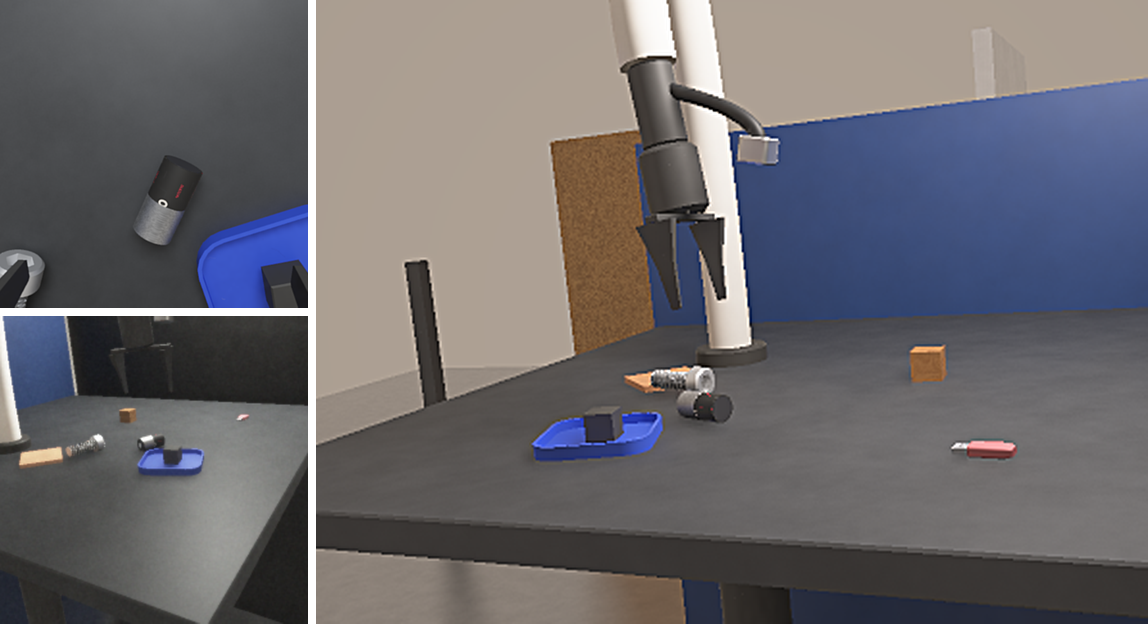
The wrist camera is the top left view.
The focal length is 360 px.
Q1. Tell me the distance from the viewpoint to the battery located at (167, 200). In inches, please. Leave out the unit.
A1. 8.3

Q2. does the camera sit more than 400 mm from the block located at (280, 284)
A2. No.

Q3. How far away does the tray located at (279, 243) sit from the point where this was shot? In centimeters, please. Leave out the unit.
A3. 23.8

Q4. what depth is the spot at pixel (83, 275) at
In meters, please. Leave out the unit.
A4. 0.252

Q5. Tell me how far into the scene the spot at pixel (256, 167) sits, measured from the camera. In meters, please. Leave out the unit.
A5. 0.231

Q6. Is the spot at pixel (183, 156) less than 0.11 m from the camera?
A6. No.

